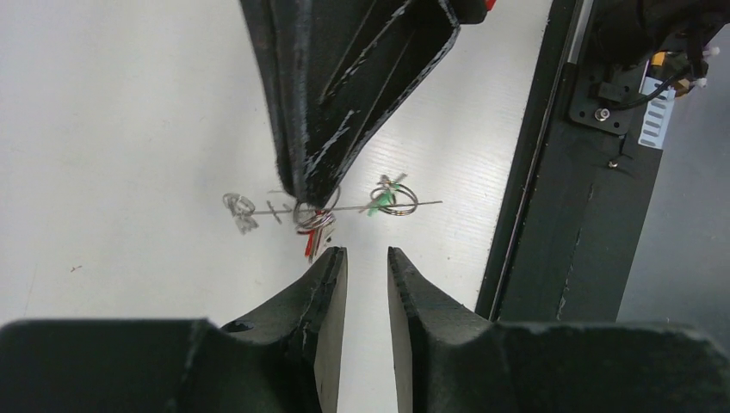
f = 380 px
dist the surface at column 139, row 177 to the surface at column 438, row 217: 31 centimetres
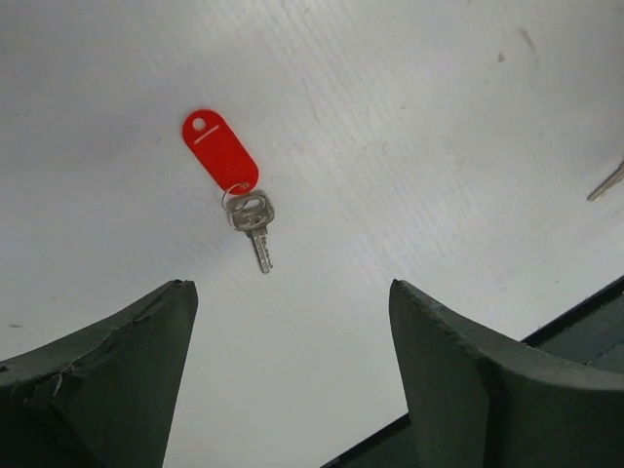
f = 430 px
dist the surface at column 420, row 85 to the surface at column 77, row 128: 17 centimetres
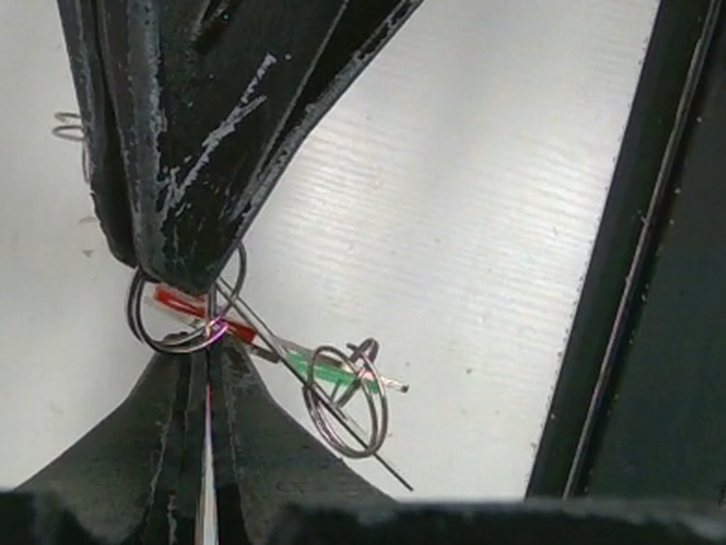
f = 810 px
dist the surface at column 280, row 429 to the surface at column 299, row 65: 5 centimetres
